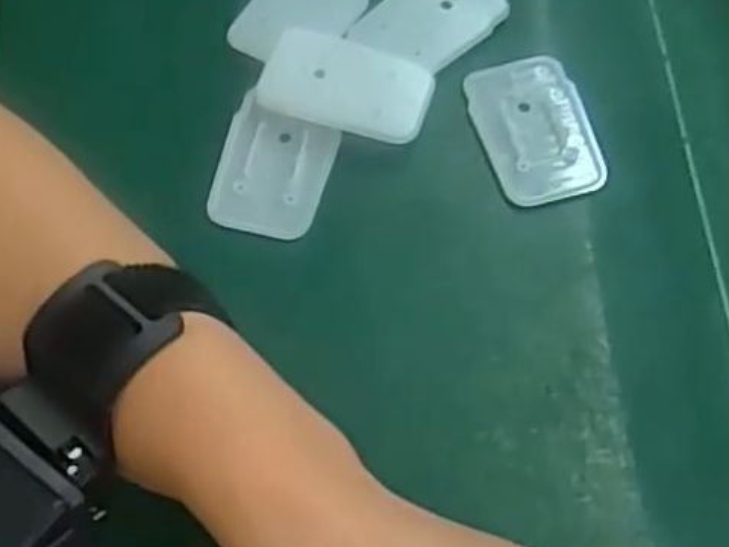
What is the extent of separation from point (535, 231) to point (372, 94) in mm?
87

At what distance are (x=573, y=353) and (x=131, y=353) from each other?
0.173 meters

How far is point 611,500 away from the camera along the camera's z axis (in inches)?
12.45

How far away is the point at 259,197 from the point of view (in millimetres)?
366

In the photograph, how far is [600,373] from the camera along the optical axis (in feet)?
1.105

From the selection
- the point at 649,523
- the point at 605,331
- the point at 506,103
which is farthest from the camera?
the point at 506,103

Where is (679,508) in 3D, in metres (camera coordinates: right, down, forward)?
(0.108, 0.080, 0.311)

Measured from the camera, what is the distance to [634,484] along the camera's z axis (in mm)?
318

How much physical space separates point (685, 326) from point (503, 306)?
0.221 ft

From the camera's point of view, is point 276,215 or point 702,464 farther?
point 276,215

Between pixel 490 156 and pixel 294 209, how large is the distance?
0.083 meters

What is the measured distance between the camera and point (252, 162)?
372mm

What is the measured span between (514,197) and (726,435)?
12.0cm

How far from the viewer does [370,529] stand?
0.220 meters

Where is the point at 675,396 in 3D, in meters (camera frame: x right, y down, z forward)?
(0.112, 0.044, 0.328)

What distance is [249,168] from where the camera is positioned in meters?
0.370

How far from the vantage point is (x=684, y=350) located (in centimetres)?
33.6

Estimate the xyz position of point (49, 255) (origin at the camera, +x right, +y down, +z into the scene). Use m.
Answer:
(-0.099, -0.006, 0.285)

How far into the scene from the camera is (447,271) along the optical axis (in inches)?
13.90

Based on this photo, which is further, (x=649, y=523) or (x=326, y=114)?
(x=326, y=114)

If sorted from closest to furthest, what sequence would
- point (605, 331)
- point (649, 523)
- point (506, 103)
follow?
point (649, 523) < point (605, 331) < point (506, 103)
